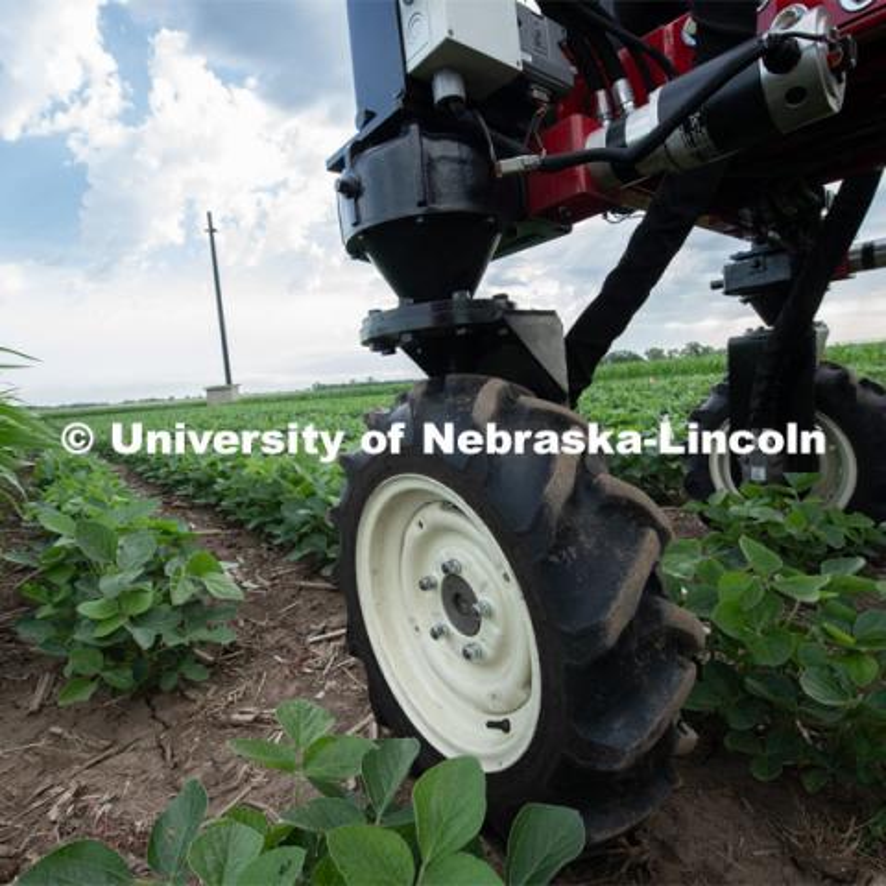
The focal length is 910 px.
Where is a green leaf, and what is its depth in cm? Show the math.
Position in the image: (449, 807)
Edge pixels: (429, 862), (464, 757)
Size in the image = √((464 - 429)² + (862 - 757)²) = 111 px
Actual size ≈ 8.7 cm
Depth = focal length · actual size / size in the image = 910 · 8.7 / 111 = 71.3 cm
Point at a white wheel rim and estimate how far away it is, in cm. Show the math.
Position in the image: (414, 615)
Edge pixels: (392, 478), (502, 766)
Size in the image = √((502 - 392)² + (766 - 478)²) = 308 px
Actual size ≈ 37.1 cm
Depth = focal length · actual size / size in the image = 910 · 37.1 / 308 = 109.6 cm
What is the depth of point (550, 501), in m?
0.898
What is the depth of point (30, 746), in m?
1.313
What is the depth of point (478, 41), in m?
1.026
